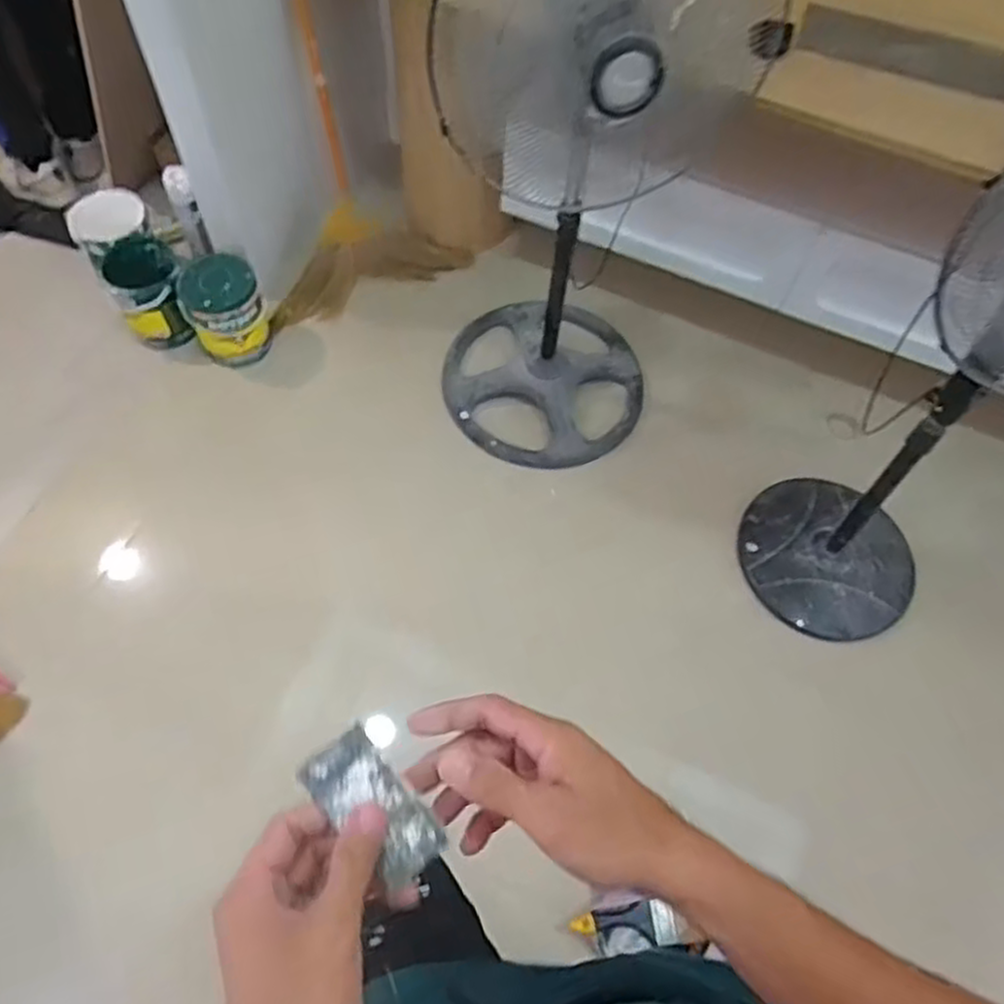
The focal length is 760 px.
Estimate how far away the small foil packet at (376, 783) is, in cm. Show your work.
Edge pixels: (322, 748), (422, 872)
Real size ~ 8.4 cm
Size in pixels = sqrt((422 - 322)**2 + (872 - 748)**2) = 159 px
Depth = focal length * real size / size in pixels = 760 * 8.4 / 159 = 40.2 cm
